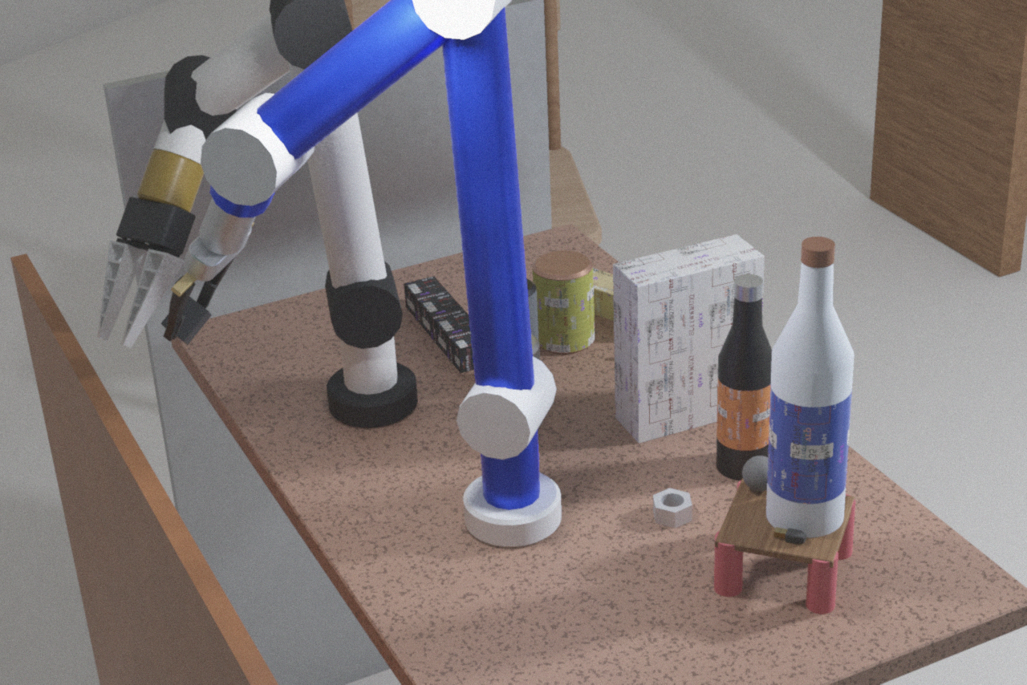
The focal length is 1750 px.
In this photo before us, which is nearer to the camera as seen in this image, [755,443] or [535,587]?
[535,587]

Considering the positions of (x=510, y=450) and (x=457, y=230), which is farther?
(x=457, y=230)

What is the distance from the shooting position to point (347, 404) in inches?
79.24

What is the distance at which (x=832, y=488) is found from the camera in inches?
66.13

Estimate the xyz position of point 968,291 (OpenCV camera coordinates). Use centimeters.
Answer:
(98.6, -11.0, 378.7)

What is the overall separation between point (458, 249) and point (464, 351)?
41.7 cm

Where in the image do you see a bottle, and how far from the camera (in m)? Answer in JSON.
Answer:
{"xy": [744, 383], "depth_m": 1.839}

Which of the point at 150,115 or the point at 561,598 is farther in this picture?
the point at 150,115

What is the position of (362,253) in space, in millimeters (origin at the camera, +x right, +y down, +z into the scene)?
(-167, -98, 1935)

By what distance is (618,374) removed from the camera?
1982mm

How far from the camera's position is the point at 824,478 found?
1.669 m

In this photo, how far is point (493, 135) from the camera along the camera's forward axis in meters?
1.609

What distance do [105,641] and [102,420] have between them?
0.576 meters

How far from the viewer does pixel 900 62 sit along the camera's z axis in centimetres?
394.9

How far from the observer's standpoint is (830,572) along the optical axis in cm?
167.6

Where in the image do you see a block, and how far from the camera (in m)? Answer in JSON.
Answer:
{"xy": [191, 320], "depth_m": 1.853}

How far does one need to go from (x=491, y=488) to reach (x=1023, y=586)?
1.771 ft

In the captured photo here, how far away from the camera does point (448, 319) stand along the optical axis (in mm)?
2167

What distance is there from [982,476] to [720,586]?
5.241 ft
